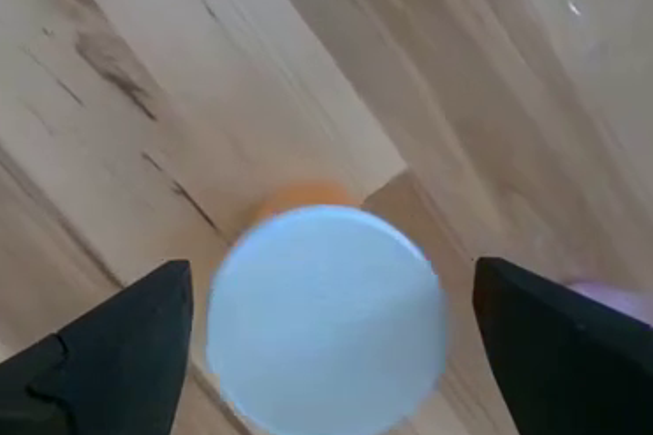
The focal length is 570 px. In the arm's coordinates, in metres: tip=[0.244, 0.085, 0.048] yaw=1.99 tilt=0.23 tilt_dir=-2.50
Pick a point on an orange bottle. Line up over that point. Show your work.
Orange bottle: pixel (324, 323)
Going straight down, the gripper lands at: (343, 283)
Error right in the picture ~ -0.004 m
Error up in the picture ~ -0.001 m
Picture right, in the arm's axes = (cos(yaw), sin(yaw)) = (cos(1.99), sin(1.99)) = (-0.407, 0.913)
Picture up, in the arm's axes = (-sin(yaw), cos(yaw)) = (-0.913, -0.407)
Move = error right * picture right + error up * picture up = -0.004 * (-0.407, 0.913) + (-0.001) * (-0.913, -0.407) = (0.003, -0.003) m
Goal = tip + move = (0.244, 0.085) + (0.003, -0.003) = (0.247, 0.082) m
Distance to move = sqrt(0.003**2 + (-0.003)**2) = 0.004 m
Already lined up (within 0.02 m)? 0.004 < 0.02, so yes
